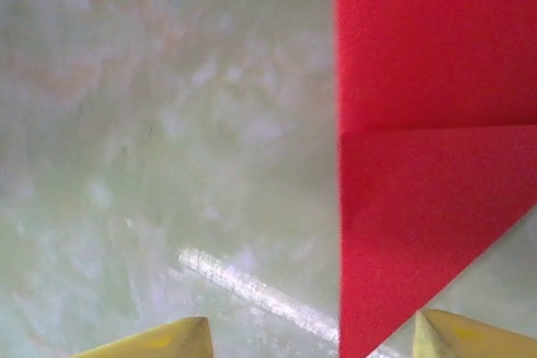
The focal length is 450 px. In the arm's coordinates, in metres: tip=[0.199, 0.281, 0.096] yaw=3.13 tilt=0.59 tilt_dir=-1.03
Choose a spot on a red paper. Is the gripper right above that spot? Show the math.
Red paper: pixel (472, 112)
Spot straight below the gripper: (383, 264)
Offset right in the picture ≈ 0.035 m
Offset up in the picture ≈ 0.055 m
Picture right, in the arm's axes = (cos(yaw), sin(yaw)) = (cos(3.13), sin(3.13)) = (-1.000, 0.012)
Picture up, in the arm's axes = (-sin(yaw), cos(yaw)) = (-0.012, -1.000)
Move = offset right · picture right + offset up · picture up = 0.035 · (-1.000, 0.012) + 0.055 · (-0.012, -1.000) = (-0.036, -0.055) m
New position = tip + move = (0.199, 0.281) + (-0.036, -0.055) = (0.163, 0.226) m
Distance to move = √((-0.036)² + (-0.055)²) = 0.066 m
Lined up (within 0.02 m)? 0.066 ≥ 0.02, so no
